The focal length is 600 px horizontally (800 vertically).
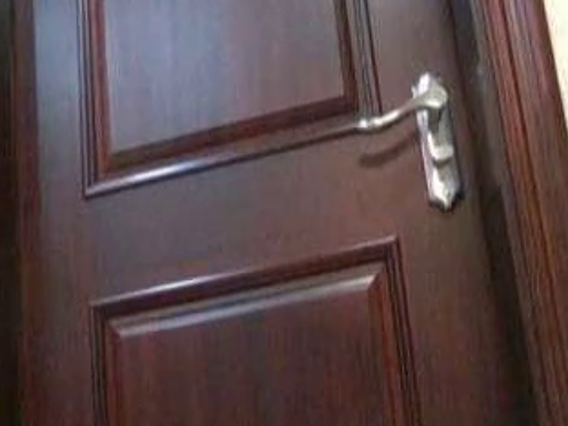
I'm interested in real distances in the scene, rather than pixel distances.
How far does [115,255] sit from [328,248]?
317 mm

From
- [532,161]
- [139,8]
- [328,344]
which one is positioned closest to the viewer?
[532,161]

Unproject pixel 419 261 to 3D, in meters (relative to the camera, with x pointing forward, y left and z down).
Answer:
(0.821, -0.183, 0.051)

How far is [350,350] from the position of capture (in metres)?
0.808

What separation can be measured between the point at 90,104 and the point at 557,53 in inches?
26.09

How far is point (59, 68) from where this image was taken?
96.8 centimetres

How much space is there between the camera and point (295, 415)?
797 millimetres

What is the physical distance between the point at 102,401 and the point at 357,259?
0.396m

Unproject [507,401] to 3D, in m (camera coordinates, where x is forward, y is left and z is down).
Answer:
(0.756, -0.282, 0.180)

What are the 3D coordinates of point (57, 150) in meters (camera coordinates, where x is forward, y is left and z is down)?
(0.933, 0.358, -0.073)

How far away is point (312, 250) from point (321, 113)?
0.154m

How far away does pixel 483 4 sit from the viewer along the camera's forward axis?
786mm

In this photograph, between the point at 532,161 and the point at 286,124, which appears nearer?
the point at 532,161

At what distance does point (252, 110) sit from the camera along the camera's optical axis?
35.74 inches

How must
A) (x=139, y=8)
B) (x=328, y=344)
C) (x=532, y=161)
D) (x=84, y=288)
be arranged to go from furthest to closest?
1. (x=139, y=8)
2. (x=84, y=288)
3. (x=328, y=344)
4. (x=532, y=161)

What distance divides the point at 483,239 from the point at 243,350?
34.3 cm

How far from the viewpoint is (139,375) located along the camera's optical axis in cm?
83.7

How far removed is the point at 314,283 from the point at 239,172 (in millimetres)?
168

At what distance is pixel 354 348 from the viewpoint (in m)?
0.807

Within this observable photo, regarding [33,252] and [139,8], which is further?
[139,8]

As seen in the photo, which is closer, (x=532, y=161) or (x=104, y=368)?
(x=532, y=161)

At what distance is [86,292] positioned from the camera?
2.867ft

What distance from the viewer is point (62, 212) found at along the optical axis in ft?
2.980
